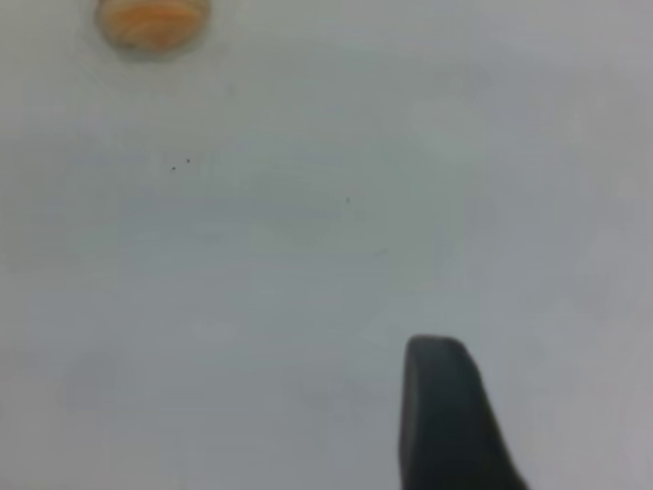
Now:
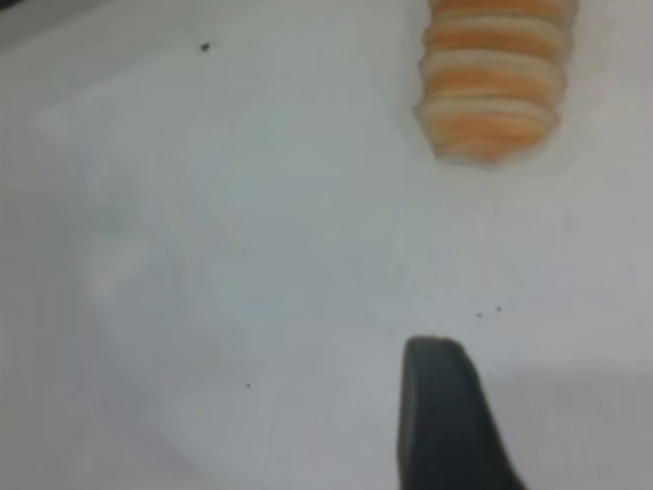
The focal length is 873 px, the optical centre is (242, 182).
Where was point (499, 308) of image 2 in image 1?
[188, 162]
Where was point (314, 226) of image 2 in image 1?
[22, 128]
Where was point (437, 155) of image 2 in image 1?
[119, 52]
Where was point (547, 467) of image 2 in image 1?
[245, 271]
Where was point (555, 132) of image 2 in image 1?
[210, 30]
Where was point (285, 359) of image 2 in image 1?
[10, 239]
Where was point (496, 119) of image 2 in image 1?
[159, 3]
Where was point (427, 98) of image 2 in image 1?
[103, 2]
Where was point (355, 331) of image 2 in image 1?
[71, 203]
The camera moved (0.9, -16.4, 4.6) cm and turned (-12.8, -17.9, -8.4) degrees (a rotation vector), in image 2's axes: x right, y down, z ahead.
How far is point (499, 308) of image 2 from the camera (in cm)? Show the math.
Same point in image 1: (188, 162)
Lens distortion: small
Corrected for the turn = (188, 162) rotated by (12.8, 17.9, 8.4) degrees = (487, -30)
Shift in y = -30 − 308 = -338 px
Pixels from centre = -30 − 182 = -212 px
Depth = (focal length × move down − pixels from centre × move ahead) / shift = (873 × (-16.4) − (-212) × 4.6) / (-338) = (-14317.2 − (-975.2)) / (-338) = -13342 / (-338) = 39.5 cm
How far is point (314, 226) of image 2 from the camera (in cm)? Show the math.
Same point in image 1: (22, 128)
Lens distortion: small
Corrected for the turn = (22, 128) rotated by (12.8, 17.9, 8.4) degrees = (321, -83)
Shift in y = -83 − 226 = -309 px
Pixels from centre = -83 − 182 = -265 px
Depth = (focal length × move down − pixels from centre × move ahead) / shift = (873 × (-16.4) − (-265) × 4.6) / (-309) = (-14317.2 − (-1219)) / (-309) = -13098.2 / (-309) = 42.4 cm
